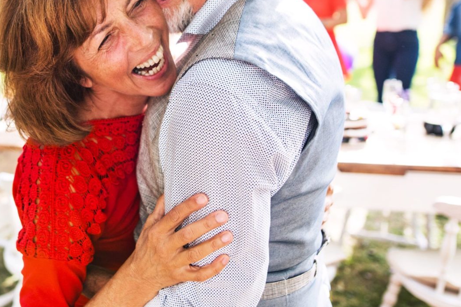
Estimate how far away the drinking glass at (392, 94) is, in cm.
307.4
